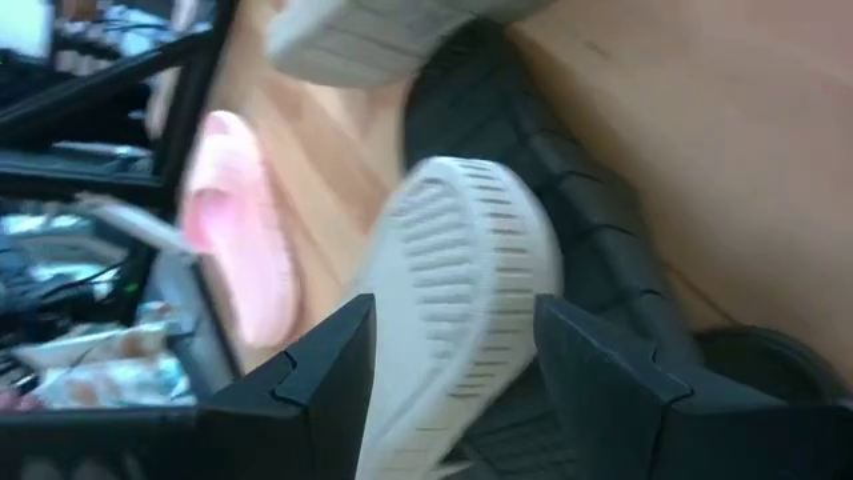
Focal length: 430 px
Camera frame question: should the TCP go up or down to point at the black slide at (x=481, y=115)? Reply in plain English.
To face the black slide at (x=481, y=115) head-on, the arm should shift in its camera frame up.
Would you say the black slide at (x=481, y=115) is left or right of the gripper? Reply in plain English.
The black slide at (x=481, y=115) lies to the gripper's right.
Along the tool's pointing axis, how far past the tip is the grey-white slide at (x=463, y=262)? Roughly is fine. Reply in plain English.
To be level with the grey-white slide at (x=463, y=262), the gripper must still advance 3 cm.
